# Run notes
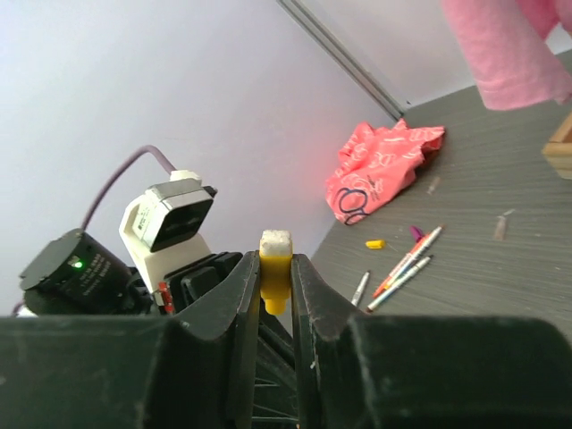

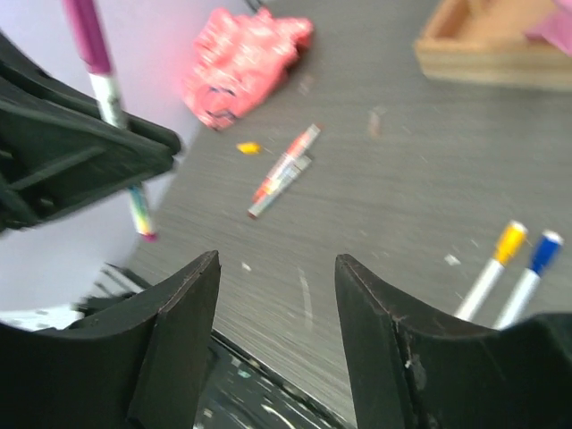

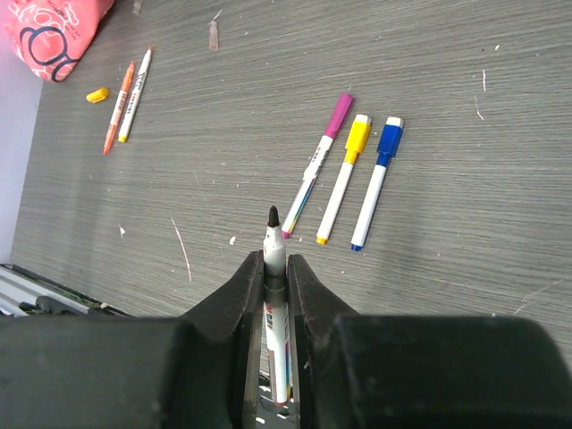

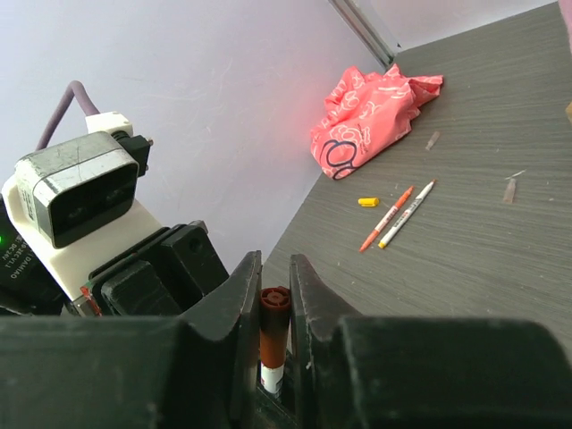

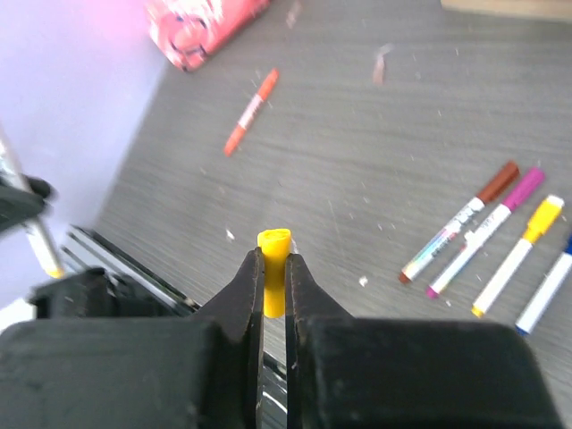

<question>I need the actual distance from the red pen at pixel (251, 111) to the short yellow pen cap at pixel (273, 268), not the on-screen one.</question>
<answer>approximately 39.7 cm</answer>
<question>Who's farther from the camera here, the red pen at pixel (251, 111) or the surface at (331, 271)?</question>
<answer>the red pen at pixel (251, 111)</answer>
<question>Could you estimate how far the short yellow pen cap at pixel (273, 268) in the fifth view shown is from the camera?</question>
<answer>approximately 13.8 cm</answer>
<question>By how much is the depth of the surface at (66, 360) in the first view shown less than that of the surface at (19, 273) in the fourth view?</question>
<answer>16.2 cm</answer>
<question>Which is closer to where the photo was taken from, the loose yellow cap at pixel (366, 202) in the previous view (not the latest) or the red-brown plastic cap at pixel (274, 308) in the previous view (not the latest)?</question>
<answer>the red-brown plastic cap</answer>
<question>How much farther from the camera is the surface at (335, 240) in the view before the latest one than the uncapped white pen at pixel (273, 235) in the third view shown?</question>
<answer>52.4 cm</answer>
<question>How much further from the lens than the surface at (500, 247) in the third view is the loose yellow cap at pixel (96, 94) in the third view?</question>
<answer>approximately 28.0 cm</answer>
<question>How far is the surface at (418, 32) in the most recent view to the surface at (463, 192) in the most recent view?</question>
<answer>approximately 19.9 cm</answer>
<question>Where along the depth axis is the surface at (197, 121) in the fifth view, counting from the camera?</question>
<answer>approximately 56.3 cm</answer>
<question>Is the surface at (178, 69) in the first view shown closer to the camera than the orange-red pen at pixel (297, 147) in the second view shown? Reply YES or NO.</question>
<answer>NO</answer>
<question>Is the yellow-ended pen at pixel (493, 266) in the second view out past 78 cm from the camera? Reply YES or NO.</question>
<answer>NO</answer>
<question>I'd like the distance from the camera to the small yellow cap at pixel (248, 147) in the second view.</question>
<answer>approximately 61.8 cm</answer>
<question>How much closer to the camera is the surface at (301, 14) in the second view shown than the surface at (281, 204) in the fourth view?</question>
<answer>13.1 cm</answer>
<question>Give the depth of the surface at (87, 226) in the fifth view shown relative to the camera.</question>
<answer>approximately 69.5 cm</answer>
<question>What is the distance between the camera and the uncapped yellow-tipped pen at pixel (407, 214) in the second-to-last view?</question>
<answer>approximately 53.9 cm</answer>
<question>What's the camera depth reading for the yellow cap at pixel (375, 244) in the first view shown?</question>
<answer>approximately 64.5 cm</answer>
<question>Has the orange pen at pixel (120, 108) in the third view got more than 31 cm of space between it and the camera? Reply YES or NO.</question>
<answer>YES</answer>
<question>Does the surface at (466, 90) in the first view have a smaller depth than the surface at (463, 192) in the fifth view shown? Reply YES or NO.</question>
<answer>NO</answer>
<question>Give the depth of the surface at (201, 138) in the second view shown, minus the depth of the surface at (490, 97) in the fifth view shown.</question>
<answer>41.5 cm</answer>
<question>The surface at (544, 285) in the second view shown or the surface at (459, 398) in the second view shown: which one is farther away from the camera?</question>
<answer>the surface at (544, 285) in the second view shown</answer>
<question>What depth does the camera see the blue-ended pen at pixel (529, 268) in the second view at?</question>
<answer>approximately 31.4 cm</answer>
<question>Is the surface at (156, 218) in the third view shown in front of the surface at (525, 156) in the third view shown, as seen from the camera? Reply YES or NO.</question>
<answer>NO</answer>
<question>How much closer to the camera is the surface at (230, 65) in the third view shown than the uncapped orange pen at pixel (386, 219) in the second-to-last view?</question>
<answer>17.4 cm</answer>
